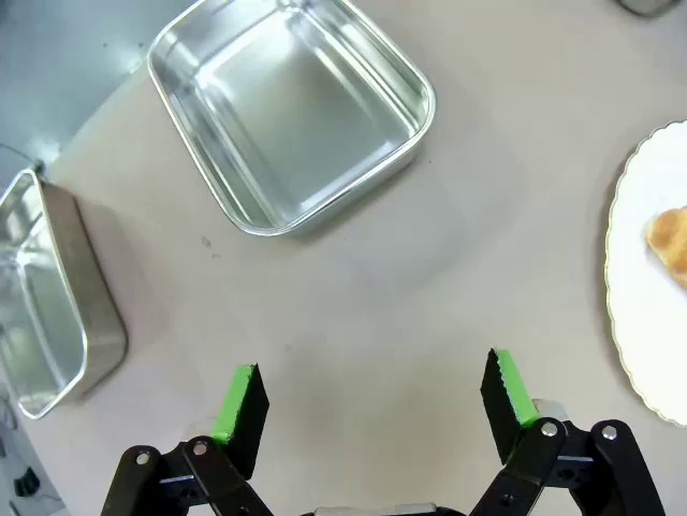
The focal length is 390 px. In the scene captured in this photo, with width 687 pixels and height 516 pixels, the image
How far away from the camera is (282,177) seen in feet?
0.820

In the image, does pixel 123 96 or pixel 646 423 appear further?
pixel 123 96

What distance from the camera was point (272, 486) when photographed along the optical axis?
0.237 meters

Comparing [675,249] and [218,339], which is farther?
[218,339]

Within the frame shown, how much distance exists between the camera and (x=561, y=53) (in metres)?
0.226

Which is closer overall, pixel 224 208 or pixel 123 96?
pixel 224 208

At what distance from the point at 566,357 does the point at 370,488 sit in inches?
5.93

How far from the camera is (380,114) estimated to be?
241 mm

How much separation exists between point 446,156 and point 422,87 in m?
0.058

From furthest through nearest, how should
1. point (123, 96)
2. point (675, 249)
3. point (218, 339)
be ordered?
point (123, 96), point (218, 339), point (675, 249)

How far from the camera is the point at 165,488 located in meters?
0.085

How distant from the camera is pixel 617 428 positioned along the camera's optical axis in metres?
0.082

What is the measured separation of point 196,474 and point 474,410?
7.24 inches

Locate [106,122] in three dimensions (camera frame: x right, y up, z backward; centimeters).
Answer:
(-21.3, 12.7, -28.9)

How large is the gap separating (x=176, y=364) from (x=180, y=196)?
123 mm

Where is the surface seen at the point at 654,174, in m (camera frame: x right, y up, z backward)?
(0.207, 0.059, -0.196)

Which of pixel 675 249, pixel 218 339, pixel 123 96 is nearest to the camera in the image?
pixel 675 249

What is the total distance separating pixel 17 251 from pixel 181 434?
242 mm

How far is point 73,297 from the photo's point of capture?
0.218m

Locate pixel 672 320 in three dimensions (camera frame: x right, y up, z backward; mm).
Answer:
(218, -38, -190)

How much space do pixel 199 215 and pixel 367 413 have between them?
0.578 ft

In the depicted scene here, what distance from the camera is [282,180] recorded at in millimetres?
250

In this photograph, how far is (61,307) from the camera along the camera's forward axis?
278 millimetres
